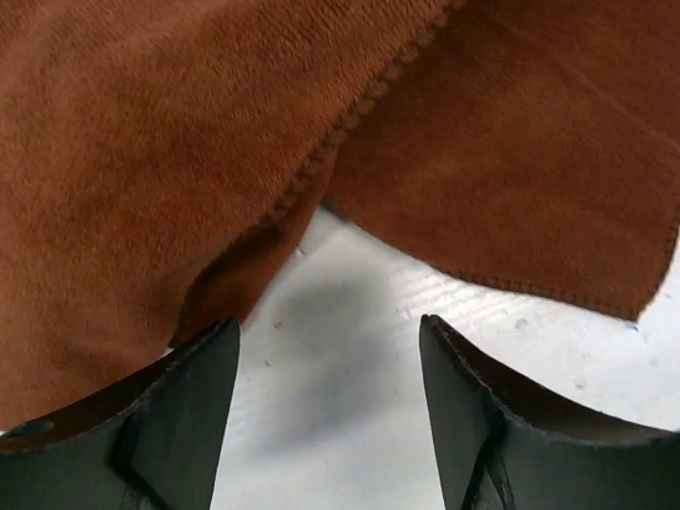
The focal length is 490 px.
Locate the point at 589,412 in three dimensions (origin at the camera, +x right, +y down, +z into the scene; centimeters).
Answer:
(4.2, 2.6, 8.0)

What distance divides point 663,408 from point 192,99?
0.694 ft

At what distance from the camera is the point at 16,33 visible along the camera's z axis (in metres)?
0.108

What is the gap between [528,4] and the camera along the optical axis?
0.178m

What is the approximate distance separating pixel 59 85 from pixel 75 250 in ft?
0.118

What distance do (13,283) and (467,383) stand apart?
0.105m

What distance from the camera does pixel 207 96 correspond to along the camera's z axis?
3.98 inches

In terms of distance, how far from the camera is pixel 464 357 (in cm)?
10.9

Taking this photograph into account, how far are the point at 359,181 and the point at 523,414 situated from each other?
11.7 centimetres

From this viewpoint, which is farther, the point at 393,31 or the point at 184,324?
the point at 184,324

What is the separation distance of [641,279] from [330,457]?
0.466 feet

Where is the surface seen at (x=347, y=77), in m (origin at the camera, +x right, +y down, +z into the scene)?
(0.002, -0.037, 0.102)

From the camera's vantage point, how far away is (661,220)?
7.34 inches

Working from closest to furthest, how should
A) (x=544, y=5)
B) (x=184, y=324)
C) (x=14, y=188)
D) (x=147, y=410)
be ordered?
(x=147, y=410) < (x=14, y=188) < (x=184, y=324) < (x=544, y=5)

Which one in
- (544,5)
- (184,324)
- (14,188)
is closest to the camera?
(14,188)

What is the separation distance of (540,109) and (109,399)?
171 millimetres

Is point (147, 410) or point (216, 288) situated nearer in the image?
point (147, 410)

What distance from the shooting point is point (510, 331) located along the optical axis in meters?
0.190

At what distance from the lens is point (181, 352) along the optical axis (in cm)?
11.5

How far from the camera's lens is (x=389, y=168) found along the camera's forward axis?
0.588 ft

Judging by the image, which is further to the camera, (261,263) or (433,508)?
(433,508)

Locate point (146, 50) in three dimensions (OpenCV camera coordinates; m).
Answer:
(-0.040, -0.042, 0.100)

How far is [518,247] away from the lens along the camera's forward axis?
0.607ft
